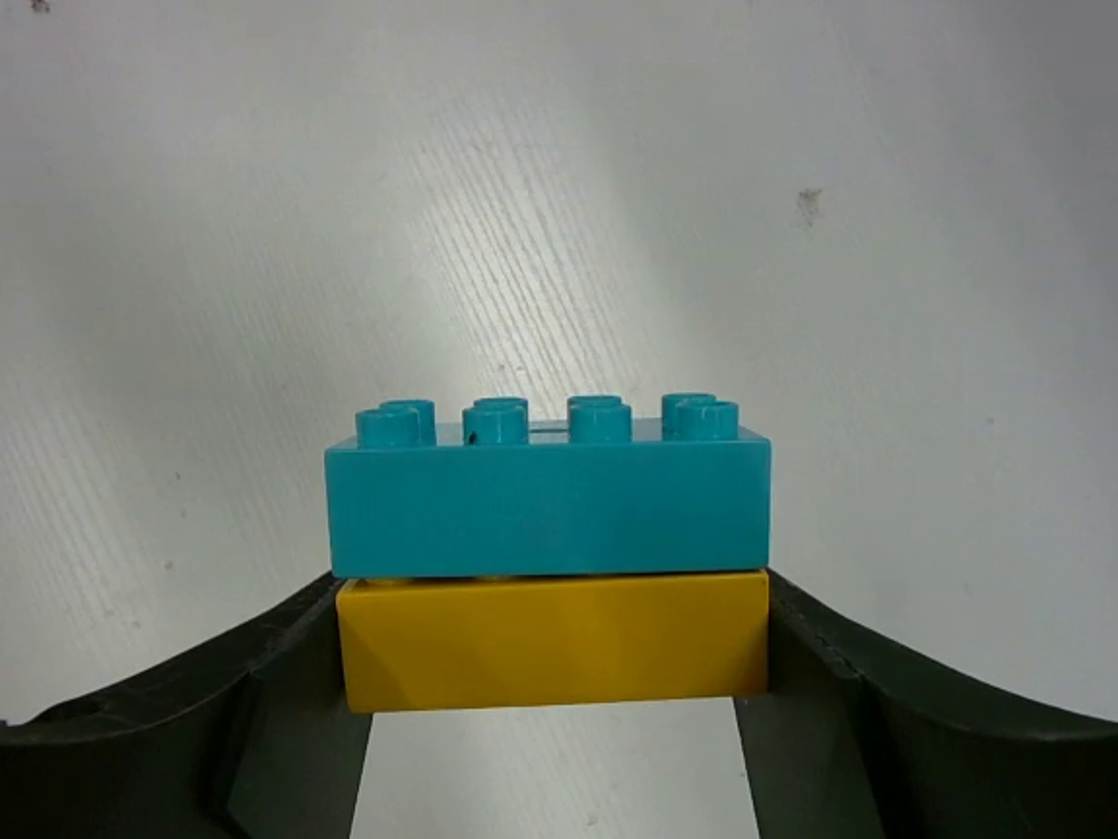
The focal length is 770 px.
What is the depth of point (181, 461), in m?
0.30
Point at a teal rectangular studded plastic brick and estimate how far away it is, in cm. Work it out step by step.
Position in the image: (501, 494)
Opposite edges: (329, 492), (769, 480)
Size in pixels = √((769 − 329)² + (492 − 480)²) = 440 px
Actual size ≈ 6.3 cm
Distance from the camera = focal length × actual size ÷ size in pixels = 770 × 6.3 ÷ 440 = 11.0 cm
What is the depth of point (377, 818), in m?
0.30
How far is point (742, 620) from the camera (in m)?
0.11
